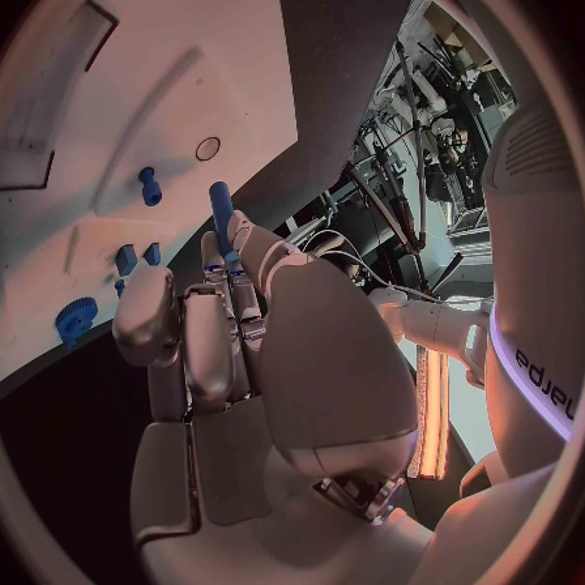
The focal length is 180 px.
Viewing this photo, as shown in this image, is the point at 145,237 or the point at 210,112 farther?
the point at 145,237

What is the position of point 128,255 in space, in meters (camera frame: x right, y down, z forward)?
(-0.156, -0.028, 0.121)

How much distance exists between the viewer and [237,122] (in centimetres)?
11.2

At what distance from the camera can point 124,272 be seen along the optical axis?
124 millimetres

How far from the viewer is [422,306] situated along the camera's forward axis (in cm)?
35.8

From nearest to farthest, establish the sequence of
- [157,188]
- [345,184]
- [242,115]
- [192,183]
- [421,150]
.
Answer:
[157,188], [242,115], [192,183], [421,150], [345,184]

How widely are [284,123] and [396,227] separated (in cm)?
55.5

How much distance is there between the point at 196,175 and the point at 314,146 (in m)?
0.198

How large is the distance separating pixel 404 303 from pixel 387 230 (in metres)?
1.171

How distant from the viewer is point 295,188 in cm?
37.6

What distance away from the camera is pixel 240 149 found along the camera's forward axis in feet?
0.480

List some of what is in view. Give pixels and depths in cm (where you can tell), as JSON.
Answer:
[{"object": "standing blue peg", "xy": [146, 182], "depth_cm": 8.4}, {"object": "blue gear", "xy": [76, 320]}, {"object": "board", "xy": [129, 84]}, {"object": "slim blue peg", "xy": [218, 212]}]

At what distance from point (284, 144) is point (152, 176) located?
0.159 meters

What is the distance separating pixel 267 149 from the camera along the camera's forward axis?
0.177m

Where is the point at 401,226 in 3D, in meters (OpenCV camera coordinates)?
(0.437, -0.208, 0.607)

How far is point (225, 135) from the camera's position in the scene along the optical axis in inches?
4.55

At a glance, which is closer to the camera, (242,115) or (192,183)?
(242,115)

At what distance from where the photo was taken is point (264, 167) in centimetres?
21.4
